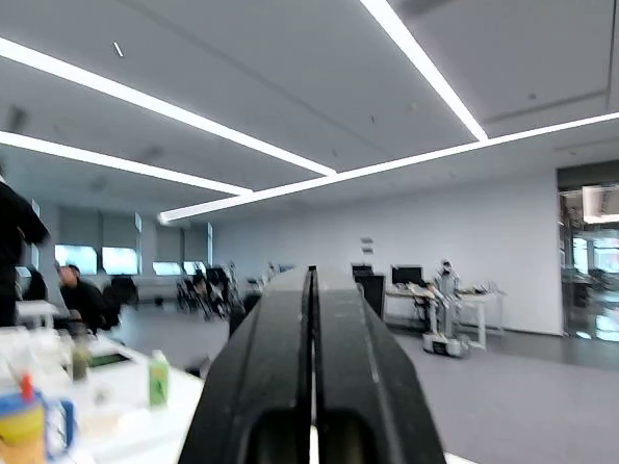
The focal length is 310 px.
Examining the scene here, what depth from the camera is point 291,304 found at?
0.239 ft

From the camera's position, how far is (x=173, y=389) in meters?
0.786

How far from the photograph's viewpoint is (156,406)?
702 millimetres

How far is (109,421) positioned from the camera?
630 mm

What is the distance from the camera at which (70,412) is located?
49.4cm

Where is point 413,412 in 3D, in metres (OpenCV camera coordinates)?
(0.018, 0.032, 0.053)

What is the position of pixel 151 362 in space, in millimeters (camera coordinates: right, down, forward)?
(-367, 303, 713)

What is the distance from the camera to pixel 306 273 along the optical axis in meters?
0.089

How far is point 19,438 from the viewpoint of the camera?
40.6cm

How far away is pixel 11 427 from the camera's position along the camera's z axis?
1.307 ft

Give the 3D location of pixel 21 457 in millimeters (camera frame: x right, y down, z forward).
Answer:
(-399, 311, 405)

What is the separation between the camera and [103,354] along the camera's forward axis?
1009 mm
